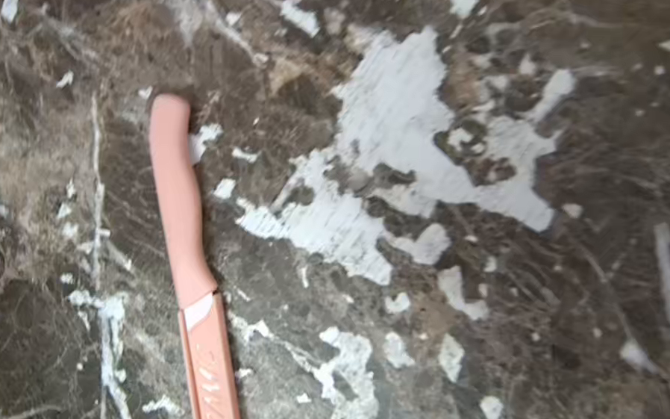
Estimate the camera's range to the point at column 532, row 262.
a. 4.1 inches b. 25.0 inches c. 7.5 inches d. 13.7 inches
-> c.
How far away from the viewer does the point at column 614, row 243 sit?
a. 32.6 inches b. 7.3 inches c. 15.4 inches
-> b.
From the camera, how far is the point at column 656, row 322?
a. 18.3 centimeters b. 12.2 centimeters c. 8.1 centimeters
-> a.
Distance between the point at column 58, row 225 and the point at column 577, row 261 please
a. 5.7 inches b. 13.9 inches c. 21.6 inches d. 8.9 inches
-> d.
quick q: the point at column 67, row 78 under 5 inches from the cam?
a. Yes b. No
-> b.
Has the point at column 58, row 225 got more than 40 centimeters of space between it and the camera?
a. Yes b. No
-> b.
